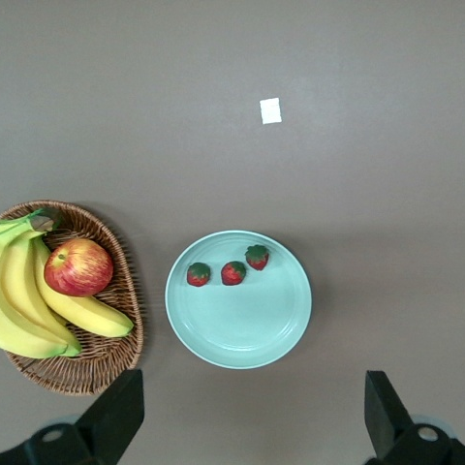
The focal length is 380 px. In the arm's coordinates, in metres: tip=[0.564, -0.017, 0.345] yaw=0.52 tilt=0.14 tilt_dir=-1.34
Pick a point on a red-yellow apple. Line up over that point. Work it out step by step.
Red-yellow apple: pixel (78, 266)
Spot straight below the gripper: (281, 225)
Error right in the picture: about -0.243 m
Error up in the picture: about -0.032 m
Picture right, in the arm's axes = (cos(yaw), sin(yaw)) = (cos(0.52), sin(0.52)) = (0.868, 0.497)
Picture up, in the arm's axes = (-sin(yaw), cos(yaw)) = (-0.497, 0.868)
Move = error right * picture right + error up * picture up = -0.243 * (0.868, 0.497) + (-0.032) * (-0.497, 0.868) = (-0.195, -0.149) m
Goal = tip + move = (0.564, -0.017) + (-0.195, -0.149) = (0.369, -0.166) m
Distance to move = sqrt((-0.195)^2 + (-0.149)^2) = 0.245 m
Lined up to begin with (within 0.02 m)? 0.245 >= 0.02, so no
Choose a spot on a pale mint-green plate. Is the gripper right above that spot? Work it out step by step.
Pale mint-green plate: pixel (240, 326)
Spot straight below the gripper: (281, 225)
Error right in the picture: about -0.061 m
Error up in the picture: about -0.145 m
Picture right, in the arm's axes = (cos(yaw), sin(yaw)) = (cos(0.52), sin(0.52)) = (0.868, 0.497)
Picture up, in the arm's axes = (-sin(yaw), cos(yaw)) = (-0.497, 0.868)
Move = error right * picture right + error up * picture up = -0.061 * (0.868, 0.497) + (-0.145) * (-0.497, 0.868) = (0.019, -0.156) m
Goal = tip + move = (0.564, -0.017) + (0.019, -0.156) = (0.583, -0.173) m
Distance to move = sqrt(0.019^2 + (-0.156)^2) = 0.157 m
Lined up (within 0.02 m)? 0.157 >= 0.02, so no
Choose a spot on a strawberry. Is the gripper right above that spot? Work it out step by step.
Strawberry: pixel (233, 271)
Spot straight below the gripper: (281, 225)
Error right in the picture: about -0.062 m
Error up in the picture: about -0.053 m
Picture right, in the arm's axes = (cos(yaw), sin(yaw)) = (cos(0.52), sin(0.52)) = (0.868, 0.497)
Picture up, in the arm's axes = (-sin(yaw), cos(yaw)) = (-0.497, 0.868)
Move = error right * picture right + error up * picture up = -0.062 * (0.868, 0.497) + (-0.053) * (-0.497, 0.868) = (-0.027, -0.077) m
Goal = tip + move = (0.564, -0.017) + (-0.027, -0.077) = (0.537, -0.094) m
Distance to move = sqrt((-0.027)^2 + (-0.077)^2) = 0.082 m
Lined up (within 0.02 m)? 0.082 >= 0.02, so no
